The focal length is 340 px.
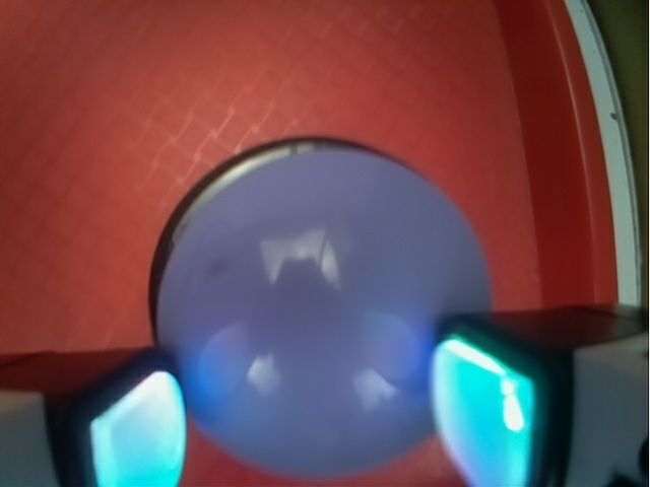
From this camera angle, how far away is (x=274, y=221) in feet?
0.21

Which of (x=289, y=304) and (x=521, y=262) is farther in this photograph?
(x=521, y=262)

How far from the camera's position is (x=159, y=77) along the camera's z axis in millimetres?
90

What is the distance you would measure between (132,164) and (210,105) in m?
0.03

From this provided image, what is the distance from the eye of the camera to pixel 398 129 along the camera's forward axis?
10.1 centimetres

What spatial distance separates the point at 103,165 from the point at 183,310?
55mm

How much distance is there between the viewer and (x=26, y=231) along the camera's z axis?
8.7cm

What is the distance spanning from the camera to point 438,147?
0.337ft

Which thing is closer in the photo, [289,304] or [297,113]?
[289,304]

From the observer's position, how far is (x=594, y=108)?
9.3cm

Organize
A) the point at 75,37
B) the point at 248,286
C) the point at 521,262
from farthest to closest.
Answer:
the point at 521,262
the point at 75,37
the point at 248,286

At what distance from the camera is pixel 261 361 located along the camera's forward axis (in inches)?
2.51

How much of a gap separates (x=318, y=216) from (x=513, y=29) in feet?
0.33

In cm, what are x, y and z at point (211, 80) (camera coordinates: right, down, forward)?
(-2.7, -4.7, 9.2)

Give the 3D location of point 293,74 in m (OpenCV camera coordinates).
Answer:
(-0.005, -0.050, 0.095)

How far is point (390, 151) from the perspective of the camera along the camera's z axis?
10.1cm

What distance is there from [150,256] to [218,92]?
0.05 metres

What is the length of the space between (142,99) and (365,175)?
6.7cm

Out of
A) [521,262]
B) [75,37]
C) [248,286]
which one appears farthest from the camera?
[521,262]

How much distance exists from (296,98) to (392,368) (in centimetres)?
7.6

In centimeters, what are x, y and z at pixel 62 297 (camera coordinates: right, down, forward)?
(-6.9, 1.4, 9.0)

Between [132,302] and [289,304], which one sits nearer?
[289,304]

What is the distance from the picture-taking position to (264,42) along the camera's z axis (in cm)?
9.4
